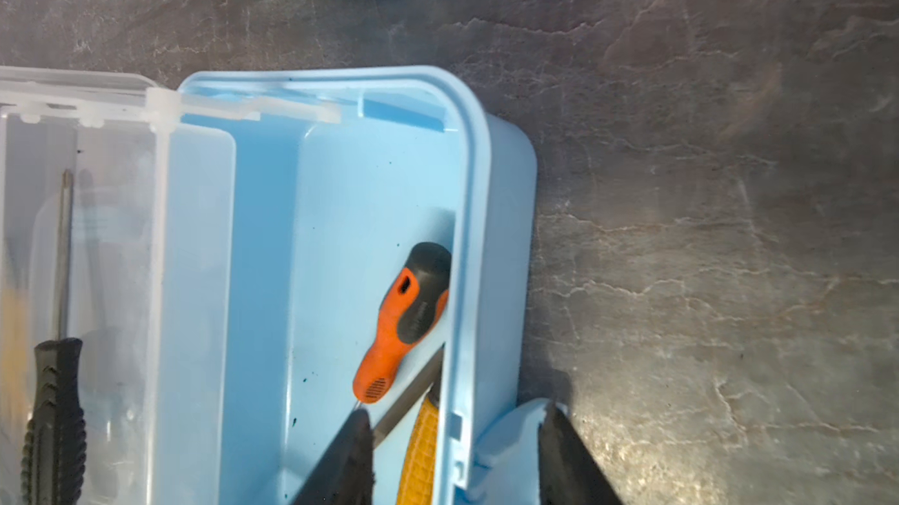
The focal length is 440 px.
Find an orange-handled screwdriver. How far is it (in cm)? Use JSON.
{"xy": [416, 299], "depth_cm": 17.3}
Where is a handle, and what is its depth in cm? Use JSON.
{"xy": [416, 487], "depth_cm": 18.8}
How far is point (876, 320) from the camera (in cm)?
13.3
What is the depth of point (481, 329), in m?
0.129
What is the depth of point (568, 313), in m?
0.178
